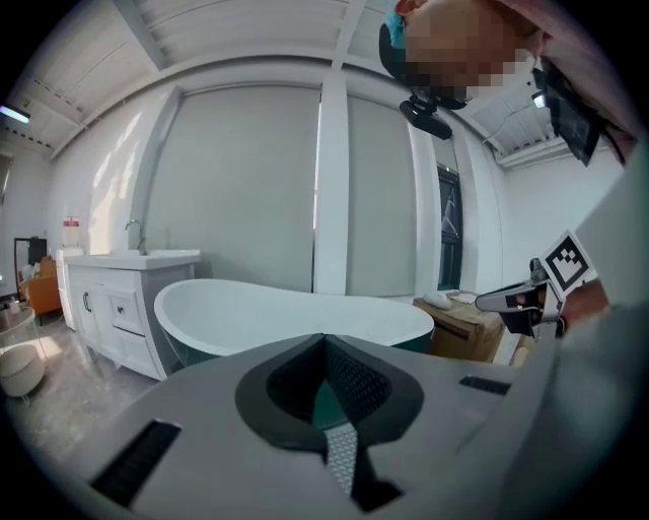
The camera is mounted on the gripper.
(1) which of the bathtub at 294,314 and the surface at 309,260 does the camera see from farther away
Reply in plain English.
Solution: Of the bathtub at 294,314 and the surface at 309,260, the more remote from the camera is the surface at 309,260.
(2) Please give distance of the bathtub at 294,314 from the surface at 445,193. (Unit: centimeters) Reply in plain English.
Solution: From the bathtub at 294,314 to the surface at 445,193 it is 223.8 cm.
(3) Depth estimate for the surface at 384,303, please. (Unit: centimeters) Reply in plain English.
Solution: From where the picture was taken, the surface at 384,303 is about 101.4 cm away.
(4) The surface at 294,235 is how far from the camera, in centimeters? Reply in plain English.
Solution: The range from the camera to the surface at 294,235 is 114.2 cm.
